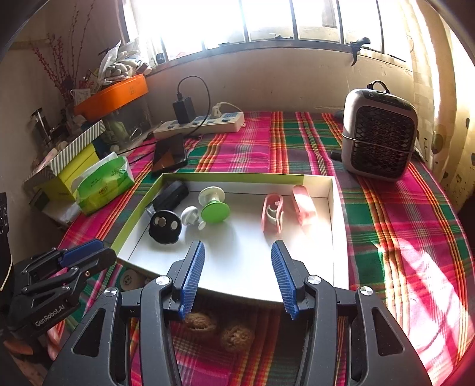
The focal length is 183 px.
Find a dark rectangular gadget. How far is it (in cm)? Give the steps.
Position in the image: (170, 196)
Endpoints: (163, 189), (178, 205)
Span in the image = sqrt((178 - 163)^2 + (205 - 189)^2) = 22 px
True span: about 3.1 cm
Depth = focal length * true span / span in the image = 183 * 3.1 / 22 = 25.8 cm
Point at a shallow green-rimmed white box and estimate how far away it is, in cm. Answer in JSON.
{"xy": [238, 177], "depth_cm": 23.2}
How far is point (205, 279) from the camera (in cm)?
17.2
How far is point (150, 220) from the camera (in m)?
0.239
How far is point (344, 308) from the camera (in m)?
0.062
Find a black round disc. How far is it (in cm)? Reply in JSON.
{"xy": [165, 226], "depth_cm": 20.9}
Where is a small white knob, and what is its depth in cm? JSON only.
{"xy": [190, 215], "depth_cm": 21.3}
